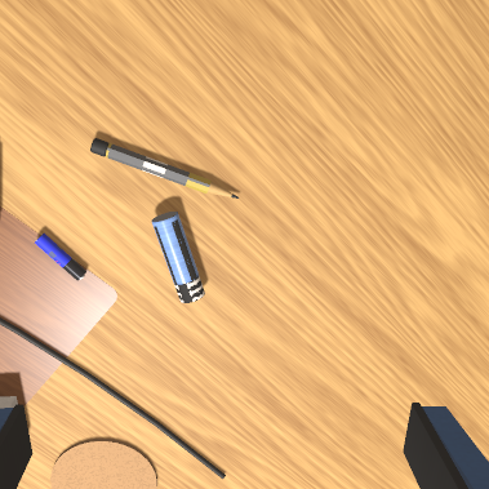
closer to gripper tips (the battery at column 178, row 257, the coaster at column 103, row 480): battery
the pencil at column 158, row 168 forward separation from fingertips along the approach axis (centimetres): 29.1
the battery at column 61, row 257 left-right offset from the gripper axis (centimetres; positive means right): -12.2
the point at column 470, row 235 from gripper fingertips (centimetres): 37.3
forward gap from the fingertips along the approach axis to the battery at column 61, row 257 (centimetres): 28.7
